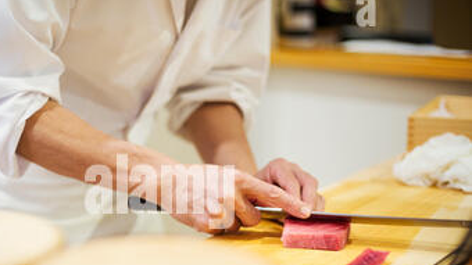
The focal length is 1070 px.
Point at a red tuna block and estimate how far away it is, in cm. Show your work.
Position in the image: (315, 235)
Edges: (283, 233), (347, 235)
Apparent span = √((347 − 283)² + (235 − 233)²) = 64 px
Physical span ≈ 8.6 cm
Depth = focal length × physical span / apparent span = 1070 × 8.6 / 64 = 143.8 cm
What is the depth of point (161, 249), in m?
0.915
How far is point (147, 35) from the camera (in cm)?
164.7
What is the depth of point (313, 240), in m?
1.430
